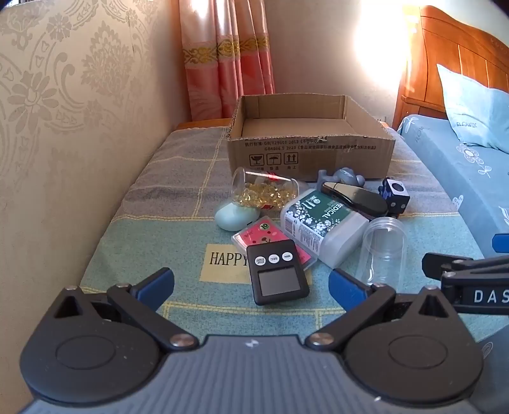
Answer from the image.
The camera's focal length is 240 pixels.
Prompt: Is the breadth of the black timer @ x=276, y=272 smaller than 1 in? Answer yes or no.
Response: no

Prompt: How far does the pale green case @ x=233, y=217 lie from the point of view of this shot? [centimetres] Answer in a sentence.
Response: The pale green case @ x=233, y=217 lies at roughly 28.2 cm from the camera.

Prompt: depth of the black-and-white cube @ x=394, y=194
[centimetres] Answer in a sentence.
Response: The estimated depth of the black-and-white cube @ x=394, y=194 from the camera is 25.0 cm.

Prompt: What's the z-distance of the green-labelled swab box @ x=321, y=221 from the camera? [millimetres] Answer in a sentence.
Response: The z-distance from the camera to the green-labelled swab box @ x=321, y=221 is 238 mm.

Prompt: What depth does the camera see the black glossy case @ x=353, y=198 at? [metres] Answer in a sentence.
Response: The camera is separated from the black glossy case @ x=353, y=198 by 0.256 m.

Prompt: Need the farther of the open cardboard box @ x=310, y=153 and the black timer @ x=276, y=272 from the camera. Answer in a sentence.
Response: As for the open cardboard box @ x=310, y=153 and the black timer @ x=276, y=272, the farther away is the open cardboard box.

